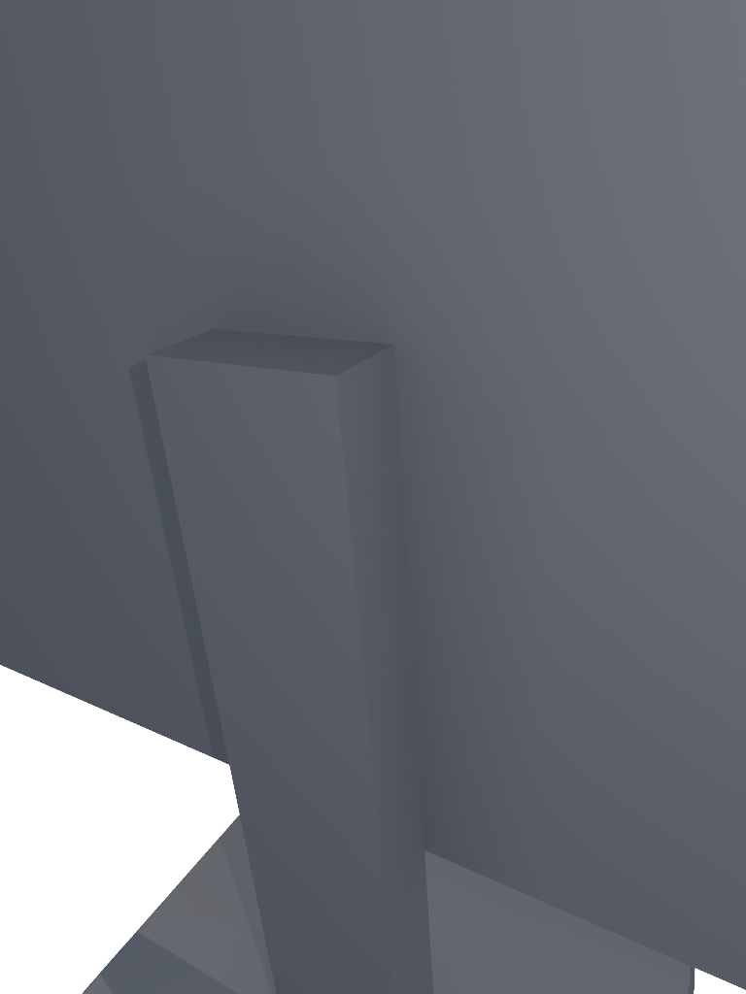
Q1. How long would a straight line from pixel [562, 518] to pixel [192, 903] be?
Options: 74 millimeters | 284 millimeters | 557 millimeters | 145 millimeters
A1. 284 millimeters

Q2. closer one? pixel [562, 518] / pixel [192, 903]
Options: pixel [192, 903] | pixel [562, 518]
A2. pixel [562, 518]

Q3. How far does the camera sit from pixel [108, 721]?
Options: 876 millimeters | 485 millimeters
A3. 485 millimeters

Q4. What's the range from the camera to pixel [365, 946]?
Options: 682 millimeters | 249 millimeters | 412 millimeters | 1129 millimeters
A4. 249 millimeters

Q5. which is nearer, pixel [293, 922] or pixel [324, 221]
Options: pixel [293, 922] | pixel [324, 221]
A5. pixel [324, 221]

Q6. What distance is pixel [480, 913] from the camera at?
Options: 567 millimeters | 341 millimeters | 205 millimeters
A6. 341 millimeters

